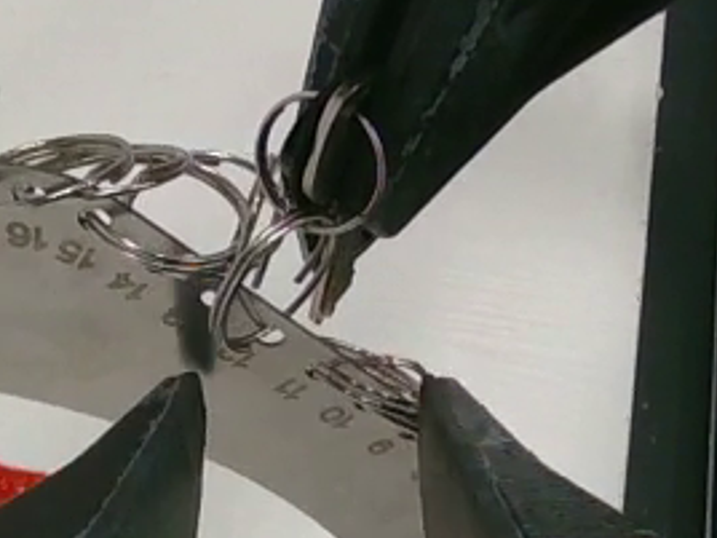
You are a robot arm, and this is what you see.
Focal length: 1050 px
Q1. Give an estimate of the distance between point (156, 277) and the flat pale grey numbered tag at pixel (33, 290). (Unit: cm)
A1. 1.9 centimetres

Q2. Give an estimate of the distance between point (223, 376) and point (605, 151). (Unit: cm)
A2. 39.9 centimetres

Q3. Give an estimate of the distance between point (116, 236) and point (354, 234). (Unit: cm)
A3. 3.5 centimetres

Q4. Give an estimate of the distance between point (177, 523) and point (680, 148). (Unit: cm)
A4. 45.4 centimetres

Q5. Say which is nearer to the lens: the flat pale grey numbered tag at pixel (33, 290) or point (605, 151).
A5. the flat pale grey numbered tag at pixel (33, 290)

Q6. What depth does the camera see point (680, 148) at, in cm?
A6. 52.8 centimetres

